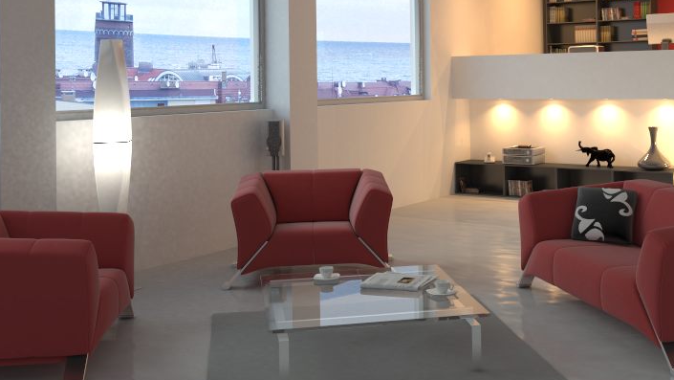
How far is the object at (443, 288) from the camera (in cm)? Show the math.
Opposite edges: (426, 291), (457, 287)
Real size ≈ 17.0 cm
Size in pixels = √((457 − 426)² + (291 − 287)²) = 31 px
Focal length ≈ 850 px
Distance from the camera = focal length × real size / size in pixels = 850 × 17.0 / 31 = 466.1 cm
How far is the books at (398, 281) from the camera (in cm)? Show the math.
Opposite edges: (365, 279), (430, 283)
Real size ≈ 37.4 cm
Size in pixels = √((430 − 365)² + (283 − 279)²) = 65 px
Distance from the camera = focal length × real size / size in pixels = 850 × 37.4 / 65 = 489.1 cm
